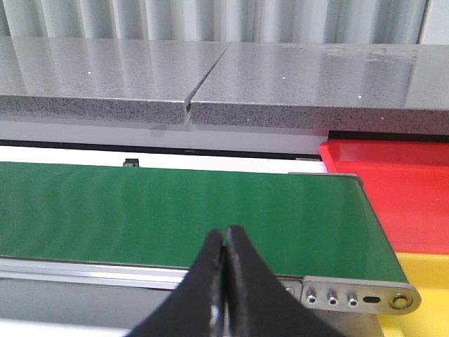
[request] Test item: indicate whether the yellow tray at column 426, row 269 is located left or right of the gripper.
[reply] Right.
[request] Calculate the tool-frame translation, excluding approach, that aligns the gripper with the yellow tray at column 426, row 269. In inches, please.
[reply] Right: 7.3 inches, then down: 5.4 inches.
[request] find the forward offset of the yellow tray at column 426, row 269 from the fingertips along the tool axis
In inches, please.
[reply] 6.7 inches.
